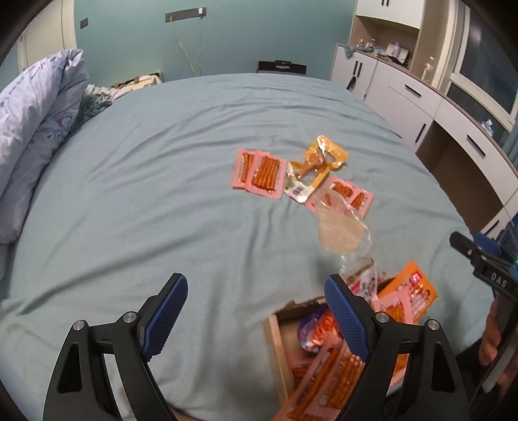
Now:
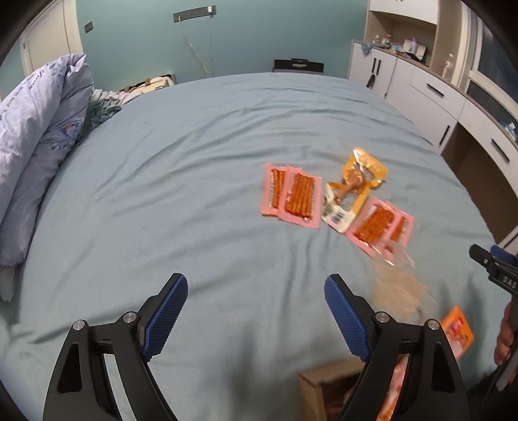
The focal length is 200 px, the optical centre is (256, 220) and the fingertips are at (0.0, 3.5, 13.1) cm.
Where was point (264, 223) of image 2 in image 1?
[234, 193]
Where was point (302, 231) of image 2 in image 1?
[266, 200]
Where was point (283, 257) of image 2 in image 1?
[248, 219]
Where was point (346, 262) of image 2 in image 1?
[304, 226]
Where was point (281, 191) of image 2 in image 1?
[249, 169]
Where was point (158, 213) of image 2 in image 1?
[145, 187]
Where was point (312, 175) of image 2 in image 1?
[278, 157]
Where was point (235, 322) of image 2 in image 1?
[205, 273]
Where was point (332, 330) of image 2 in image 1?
[290, 282]
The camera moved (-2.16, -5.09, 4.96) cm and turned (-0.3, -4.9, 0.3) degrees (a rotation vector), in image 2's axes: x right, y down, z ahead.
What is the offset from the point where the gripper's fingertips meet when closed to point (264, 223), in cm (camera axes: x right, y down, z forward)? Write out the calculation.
In image 1: (234, 193)
Lens distortion: small
With the camera's turn undone = (234, 193) rotated by (0.3, 4.9, -0.3) degrees = (251, 192)
Disparity in y = 192 - 223 = -31 px
Pixels from centre = 192 - 220 = -28 px
Depth = (focal length × move down - pixels from centre × move ahead) / disparity = (200 × (-5.09) - (-28) × 4.96) / (-31) = (-1018 - (-138.88)) / (-31) = -879.12 / (-31) = 28.4 cm
Right of the camera = (x - centre x) × depth / focal length = (264 - 256) × 28.4 / 200 = 1.1 cm
Down from the camera = (y - centre y) × depth / focal length = (223 - 220) × 28.4 / 200 = 0.4 cm
Offset = (right, down, depth) - fingertips = (1.1, 0.4, 28.4) - (0.0, 3.5, 13.1) = (1.1, -3.1, 15.3) cm
Between the fingers? no
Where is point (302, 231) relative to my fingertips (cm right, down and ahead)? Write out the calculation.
In image 1: (266, 200)
Lens distortion: small
With the camera's turn undone = (266, 200) rotated by (0.3, 4.9, -0.3) degrees = (283, 199)
Disparity in y = 199 - 231 = -32 px
Pixels from centre = 199 - 220 = -21 px
Depth = (focal length × move down - pixels from centre × move ahead) / disparity = (200 × (-5.09) - (-21) × 4.96) / (-32) = (-1018 - (-104.16)) / (-32) = -913.84 / (-32) = 28.6 cm
Right of the camera = (x - centre x) × depth / focal length = (302 - 256) × 28.6 / 200 = 6.6 cm
Down from the camera = (y - centre y) × depth / focal length = (231 - 220) × 28.6 / 200 = 1.6 cm
Offset = (right, down, depth) - fingertips = (6.6, 1.6, 28.6) - (0.0, 3.5, 13.1) = (6.6, -1.9, 15.5) cm
Between the fingers? no
